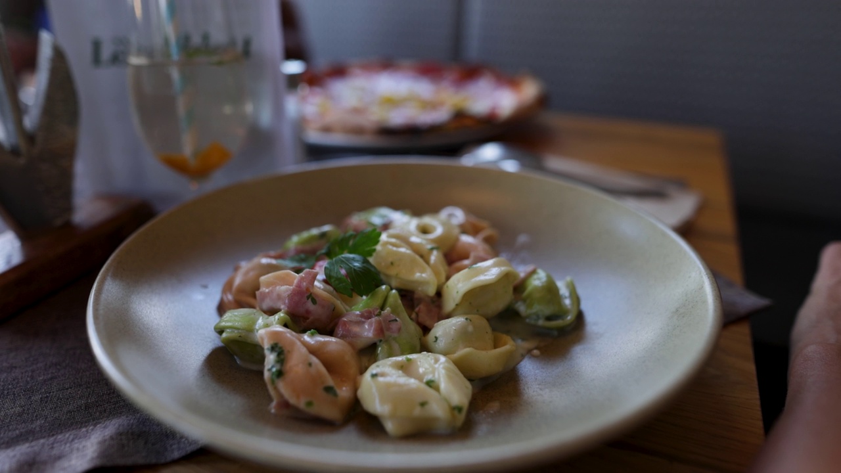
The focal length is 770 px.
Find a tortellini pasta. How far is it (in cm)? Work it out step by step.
Position in the image: (415, 394)
Edge pixels: (358, 389), (469, 398)
Apparent size = sqrt((469 - 358)**2 + (398 - 389)**2) = 111 px
True size ~ 4.5 cm
Distance = focal length * true size / apparent size = 770 * 4.5 / 111 = 31.2 cm
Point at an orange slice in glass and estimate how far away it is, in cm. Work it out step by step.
Position in the image: (200, 161)
Edge pixels: (161, 161), (232, 155)
Apparent size = sqrt((232 - 161)**2 + (161 - 155)**2) = 71 px
True size ~ 4.5 cm
Distance = focal length * true size / apparent size = 770 * 4.5 / 71 = 48.8 cm
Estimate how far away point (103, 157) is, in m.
0.554
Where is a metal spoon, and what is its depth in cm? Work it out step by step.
Position in the image: (536, 163)
Edge pixels: (462, 152), (665, 195)
Apparent size = sqrt((665 - 462)**2 + (195 - 152)**2) = 208 px
True size ~ 16.4 cm
Distance = focal length * true size / apparent size = 770 * 16.4 / 208 = 60.7 cm
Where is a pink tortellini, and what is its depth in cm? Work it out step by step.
Position in the image: (309, 373)
Edge pixels: (257, 337), (354, 403)
Apparent size = sqrt((354 - 257)**2 + (403 - 337)**2) = 117 px
True size ~ 4.8 cm
Distance = focal length * true size / apparent size = 770 * 4.8 / 117 = 31.6 cm
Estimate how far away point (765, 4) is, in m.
1.096
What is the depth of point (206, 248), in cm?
42.4
